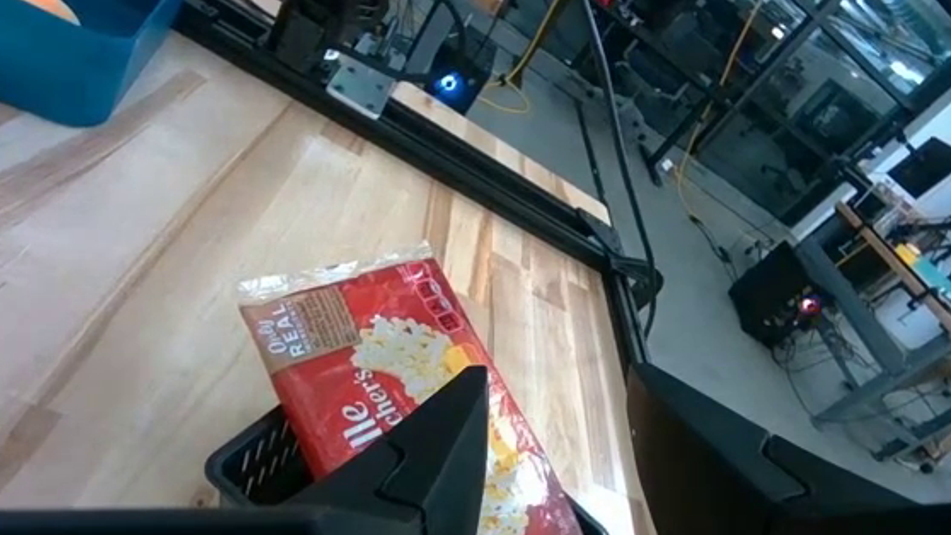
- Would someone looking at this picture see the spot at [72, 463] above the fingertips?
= no
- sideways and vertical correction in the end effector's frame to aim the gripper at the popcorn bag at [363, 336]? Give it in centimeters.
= left 7.8; down 4.1
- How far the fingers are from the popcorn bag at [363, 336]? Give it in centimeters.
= 15.0
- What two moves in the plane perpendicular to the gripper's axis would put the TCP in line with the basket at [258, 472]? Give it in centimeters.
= left 11.3; down 8.2
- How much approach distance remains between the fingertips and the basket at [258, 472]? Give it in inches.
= 3.2
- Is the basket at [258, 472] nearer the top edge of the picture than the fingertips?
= no
